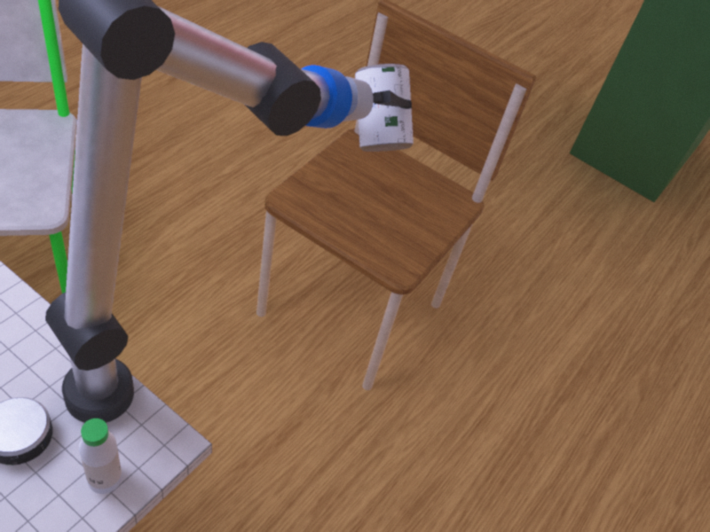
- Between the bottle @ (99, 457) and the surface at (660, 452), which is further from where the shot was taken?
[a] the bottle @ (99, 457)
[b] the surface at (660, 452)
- [b]
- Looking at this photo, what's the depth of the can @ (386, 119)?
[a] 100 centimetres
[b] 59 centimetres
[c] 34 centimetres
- [a]
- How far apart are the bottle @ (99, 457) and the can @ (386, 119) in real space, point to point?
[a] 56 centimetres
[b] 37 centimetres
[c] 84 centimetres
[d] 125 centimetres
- [a]
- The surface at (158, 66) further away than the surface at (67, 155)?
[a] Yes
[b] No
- [b]
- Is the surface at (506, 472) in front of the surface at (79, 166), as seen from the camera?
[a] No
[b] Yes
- [a]
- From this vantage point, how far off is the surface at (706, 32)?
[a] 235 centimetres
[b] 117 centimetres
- [a]
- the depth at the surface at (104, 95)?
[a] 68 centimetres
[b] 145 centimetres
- [a]
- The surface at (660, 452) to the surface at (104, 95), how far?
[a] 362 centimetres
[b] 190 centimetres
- [b]
